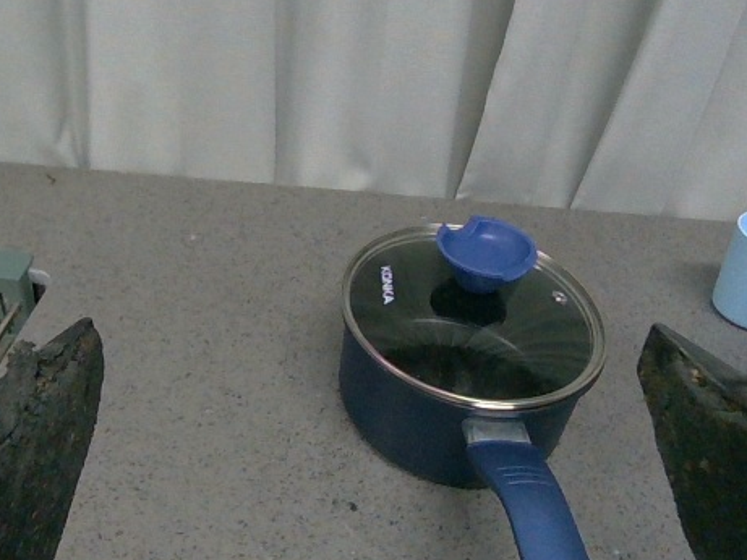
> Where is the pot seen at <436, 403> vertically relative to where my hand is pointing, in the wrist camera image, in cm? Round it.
down: 20 cm
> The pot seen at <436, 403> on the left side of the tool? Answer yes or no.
no
